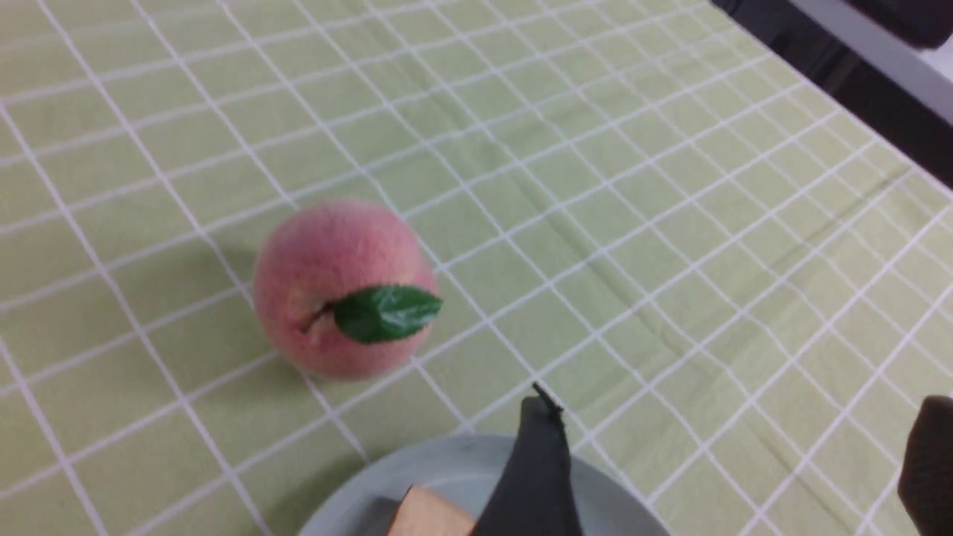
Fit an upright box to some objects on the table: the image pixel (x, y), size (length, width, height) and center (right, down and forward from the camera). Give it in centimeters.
1. pink peach: [321, 254], [7.3, 5.9, 7.5], [-6.0, 1.9, 29.8] cm

